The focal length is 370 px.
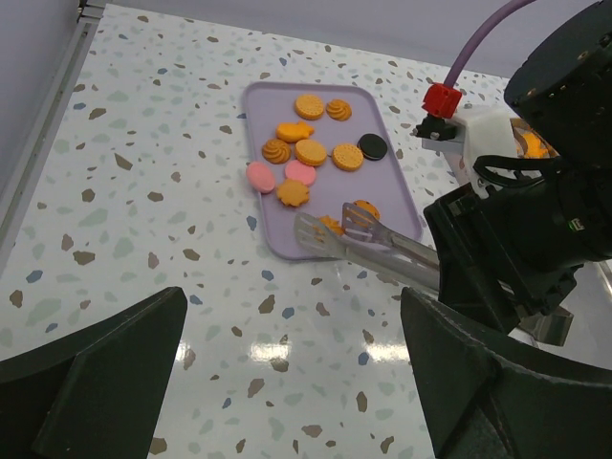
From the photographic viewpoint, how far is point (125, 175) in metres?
0.47

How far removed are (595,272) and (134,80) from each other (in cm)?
75.6

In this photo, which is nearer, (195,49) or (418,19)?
(195,49)

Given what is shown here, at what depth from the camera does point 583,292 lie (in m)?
0.55

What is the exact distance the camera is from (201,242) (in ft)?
1.46

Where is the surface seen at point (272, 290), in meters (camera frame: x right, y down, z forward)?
(-0.047, 0.068, 0.438)

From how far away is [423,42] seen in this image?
2.411ft

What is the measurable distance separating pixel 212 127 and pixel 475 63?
0.58 metres

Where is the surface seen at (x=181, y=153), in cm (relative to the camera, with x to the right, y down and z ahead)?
(-17.7, -10.7, 50.1)

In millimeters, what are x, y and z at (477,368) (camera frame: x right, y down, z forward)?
(37, 30, 82)

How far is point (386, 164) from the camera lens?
1.882 feet

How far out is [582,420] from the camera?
5.2cm

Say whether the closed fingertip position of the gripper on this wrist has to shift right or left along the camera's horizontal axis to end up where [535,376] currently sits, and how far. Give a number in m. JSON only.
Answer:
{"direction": "right", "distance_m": 0.047}

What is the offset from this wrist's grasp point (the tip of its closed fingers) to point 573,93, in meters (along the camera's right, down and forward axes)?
(0.118, -0.083, 0.007)

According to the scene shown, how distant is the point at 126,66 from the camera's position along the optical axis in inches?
21.77

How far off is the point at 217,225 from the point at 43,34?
0.39 m

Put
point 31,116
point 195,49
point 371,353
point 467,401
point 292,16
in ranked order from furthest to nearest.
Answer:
point 292,16 > point 195,49 > point 31,116 > point 371,353 > point 467,401

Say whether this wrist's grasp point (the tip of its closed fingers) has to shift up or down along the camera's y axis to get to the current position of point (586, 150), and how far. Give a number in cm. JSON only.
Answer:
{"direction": "up", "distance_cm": 6.2}

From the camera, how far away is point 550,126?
0.17 meters

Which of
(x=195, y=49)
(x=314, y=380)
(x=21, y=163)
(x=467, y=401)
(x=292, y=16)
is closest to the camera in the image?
(x=467, y=401)

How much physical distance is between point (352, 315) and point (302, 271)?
0.262 ft

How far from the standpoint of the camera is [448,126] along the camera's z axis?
25.4 centimetres

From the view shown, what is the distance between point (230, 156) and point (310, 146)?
113 millimetres

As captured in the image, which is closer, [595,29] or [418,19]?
[595,29]

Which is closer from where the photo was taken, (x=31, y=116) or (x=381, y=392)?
(x=381, y=392)

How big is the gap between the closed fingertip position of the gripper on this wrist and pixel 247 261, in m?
0.31

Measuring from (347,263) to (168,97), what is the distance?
0.36 meters
